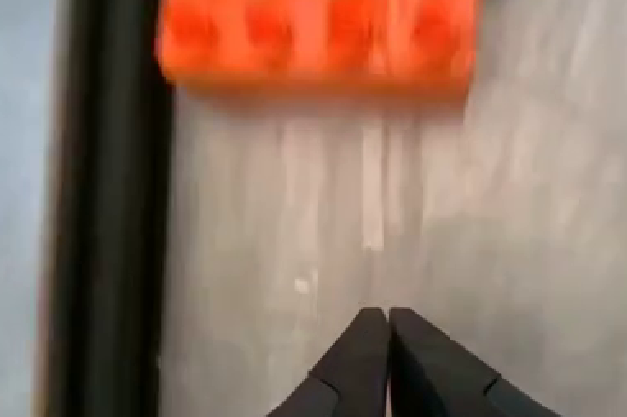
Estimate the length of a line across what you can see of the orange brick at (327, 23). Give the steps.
Actual size ≈ 6.2 cm
Edges: (158, 23), (476, 23)
Size in pixels = 476 − 158 = 318 px
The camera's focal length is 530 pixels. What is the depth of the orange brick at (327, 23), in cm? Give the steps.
Distance from the camera = focal length × actual size / size in pixels = 530 × 6.2 / 318 = 10.3 cm
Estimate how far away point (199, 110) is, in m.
0.126
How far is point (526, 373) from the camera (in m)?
0.109
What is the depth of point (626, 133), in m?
0.107
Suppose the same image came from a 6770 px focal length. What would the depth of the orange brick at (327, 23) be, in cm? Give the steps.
Distance from the camera = focal length × actual size / size in pixels = 6770 × 6.2 / 318 = 132.0 cm
